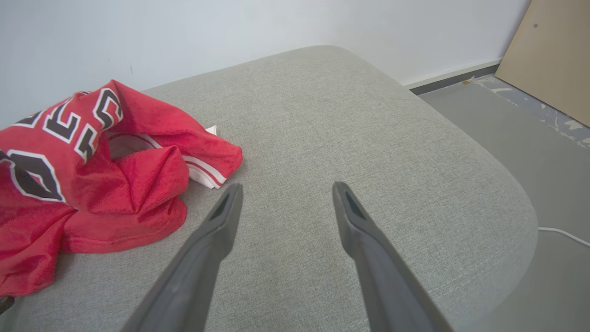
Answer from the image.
Prompt: Is it point column 306, row 272 or point column 290, row 49 that's closer to the camera?
a: point column 306, row 272 b: point column 290, row 49
Response: a

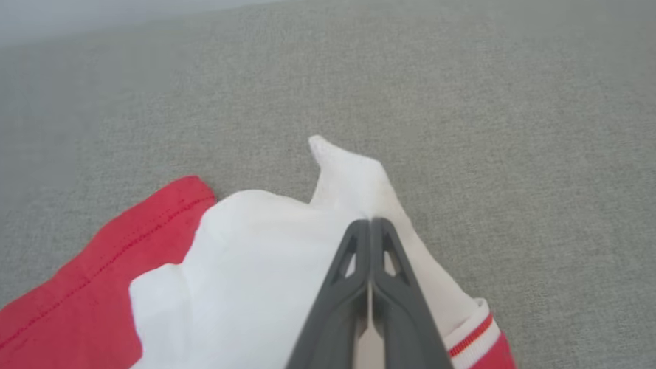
Prompt: Is it point column 3, row 0 or point column 0, row 238 that's closer to the camera?
a: point column 3, row 0 b: point column 0, row 238
Response: b

